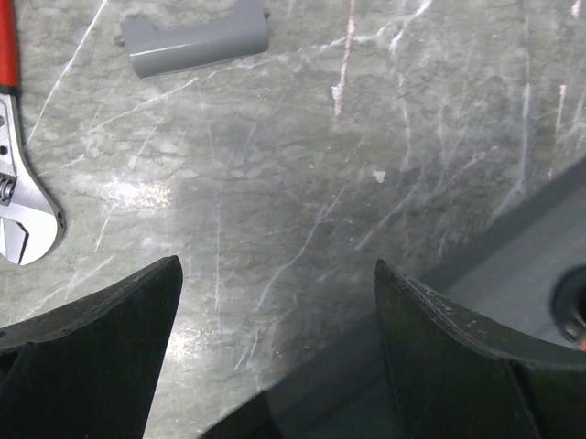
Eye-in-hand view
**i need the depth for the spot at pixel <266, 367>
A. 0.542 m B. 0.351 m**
B

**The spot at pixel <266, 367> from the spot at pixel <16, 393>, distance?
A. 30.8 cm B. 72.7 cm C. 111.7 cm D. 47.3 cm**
A

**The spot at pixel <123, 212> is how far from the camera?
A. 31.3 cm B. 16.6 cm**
A

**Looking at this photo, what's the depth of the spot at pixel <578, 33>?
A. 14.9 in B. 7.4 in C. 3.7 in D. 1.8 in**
A

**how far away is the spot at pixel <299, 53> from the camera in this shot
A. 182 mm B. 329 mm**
B

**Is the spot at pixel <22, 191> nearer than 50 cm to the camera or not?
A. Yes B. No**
A

